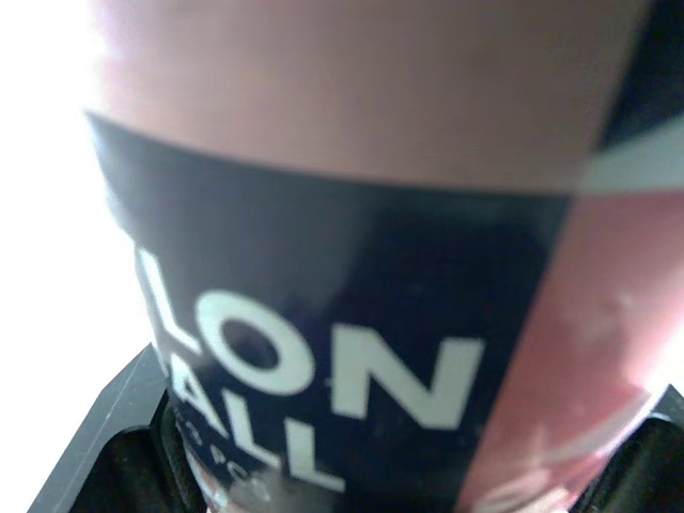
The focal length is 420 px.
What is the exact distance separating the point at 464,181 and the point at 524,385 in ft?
0.085

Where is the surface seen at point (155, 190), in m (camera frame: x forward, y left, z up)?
(0.045, 0.020, 0.007)

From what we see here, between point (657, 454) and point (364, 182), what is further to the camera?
point (657, 454)

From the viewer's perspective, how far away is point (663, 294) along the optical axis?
46 mm

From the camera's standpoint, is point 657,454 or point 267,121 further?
point 657,454

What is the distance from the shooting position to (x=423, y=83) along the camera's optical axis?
1.36 inches

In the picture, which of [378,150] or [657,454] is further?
[657,454]

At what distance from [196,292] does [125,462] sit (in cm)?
3.1

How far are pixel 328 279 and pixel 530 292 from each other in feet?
0.067

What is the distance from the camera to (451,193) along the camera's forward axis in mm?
38

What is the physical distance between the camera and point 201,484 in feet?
0.215

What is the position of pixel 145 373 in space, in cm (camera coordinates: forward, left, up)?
(6.7, 3.2, -1.9)

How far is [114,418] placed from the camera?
0.198ft

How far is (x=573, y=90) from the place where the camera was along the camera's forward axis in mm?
34

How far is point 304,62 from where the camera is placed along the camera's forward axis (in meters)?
0.035

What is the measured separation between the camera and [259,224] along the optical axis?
0.139 ft

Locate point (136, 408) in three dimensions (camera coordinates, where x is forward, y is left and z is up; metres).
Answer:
(0.061, 0.031, -0.022)

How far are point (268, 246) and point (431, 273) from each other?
0.017 metres

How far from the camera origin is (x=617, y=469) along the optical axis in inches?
2.47
